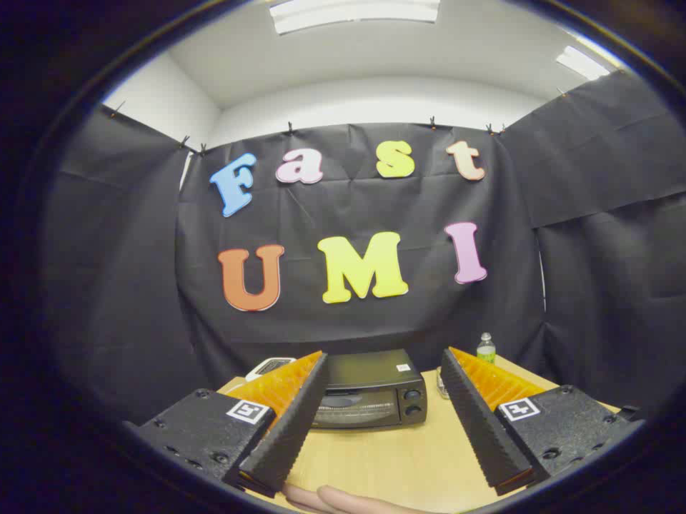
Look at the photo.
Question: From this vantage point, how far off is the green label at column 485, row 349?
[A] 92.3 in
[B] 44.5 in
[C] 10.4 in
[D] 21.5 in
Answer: [D]

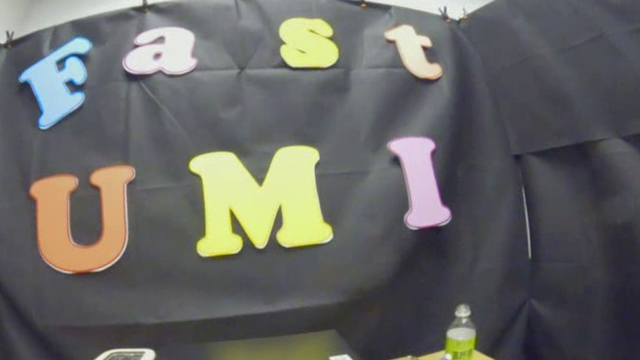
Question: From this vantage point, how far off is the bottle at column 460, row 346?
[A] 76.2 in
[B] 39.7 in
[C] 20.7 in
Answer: [C]

